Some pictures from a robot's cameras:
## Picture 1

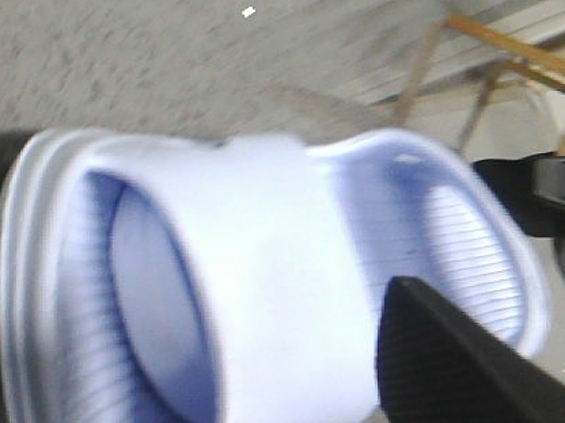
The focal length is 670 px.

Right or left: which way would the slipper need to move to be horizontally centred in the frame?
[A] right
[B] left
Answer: [A]
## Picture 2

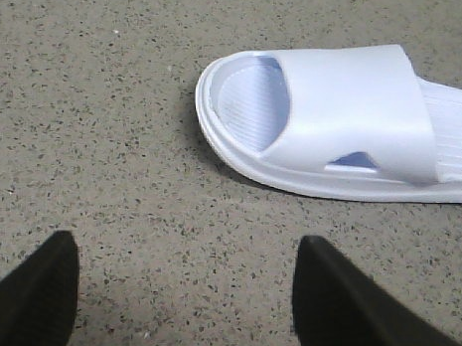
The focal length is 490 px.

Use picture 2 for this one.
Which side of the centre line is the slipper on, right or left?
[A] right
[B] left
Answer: [A]
